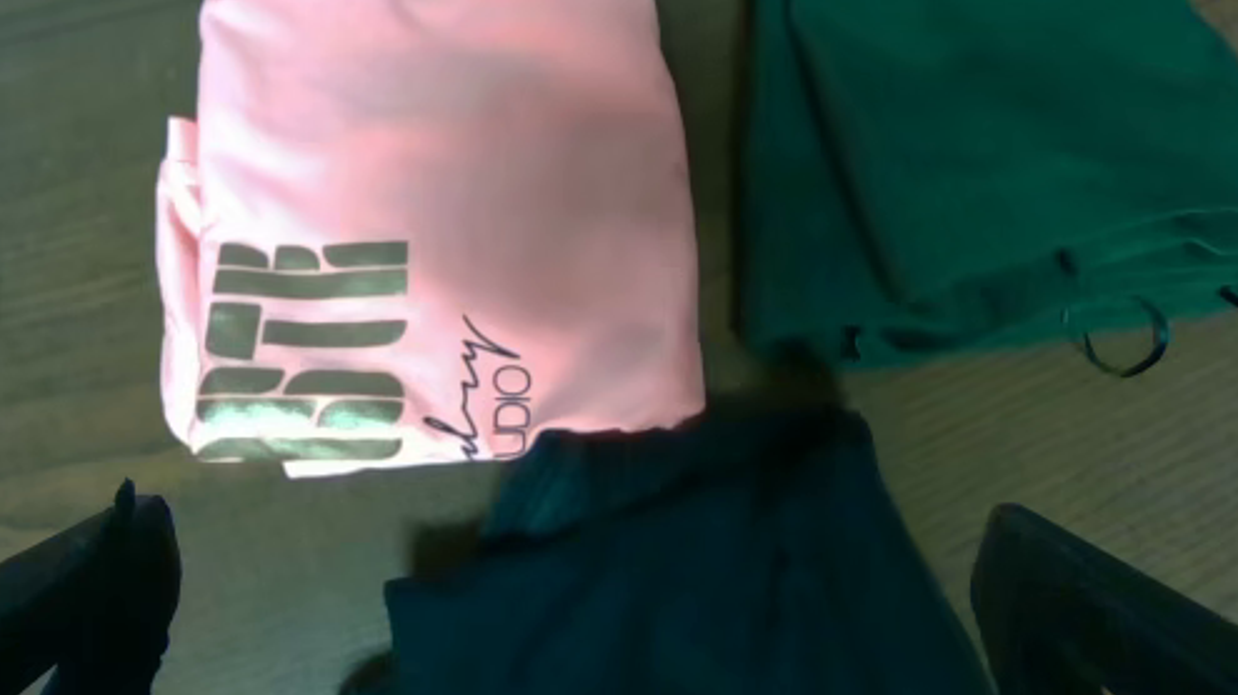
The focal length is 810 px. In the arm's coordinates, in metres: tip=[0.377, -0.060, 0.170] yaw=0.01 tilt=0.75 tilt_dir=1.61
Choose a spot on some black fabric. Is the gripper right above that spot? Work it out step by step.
Black fabric: pixel (694, 586)
Where the gripper would land: (588, 550)
Error right in the image: about 0.032 m
Error up in the image: about -0.010 m
Image right, in the arm's axes = (cos(yaw), sin(yaw)) = (cos(0.01), sin(0.01)) = (1.000, 0.010)
Image up, in the arm's axes = (-sin(yaw), cos(yaw)) = (-0.010, 1.000)
Move = error right * image right + error up * image up = 0.032 * (1.000, 0.010) + (-0.010) * (-0.010, 1.000) = (0.032, -0.010) m
Goal = tip + move = (0.377, -0.060) + (0.032, -0.010) = (0.409, -0.070) m
Length of the move = sqrt(0.032^2 + (-0.010)^2) = 0.034 m
Lined up (within 0.02 m)? 0.034 >= 0.02, so no
